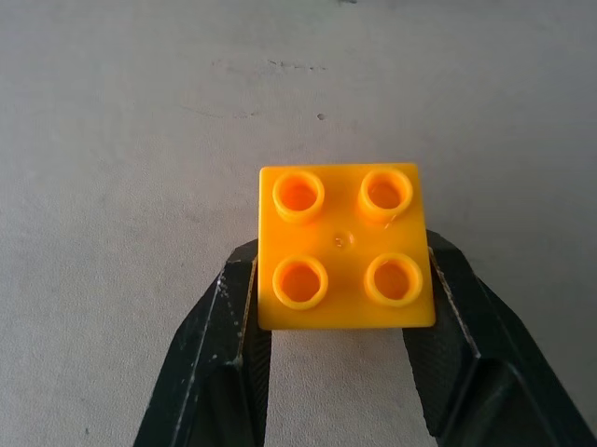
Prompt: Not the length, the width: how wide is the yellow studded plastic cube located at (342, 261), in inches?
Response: Approx. 1.3in

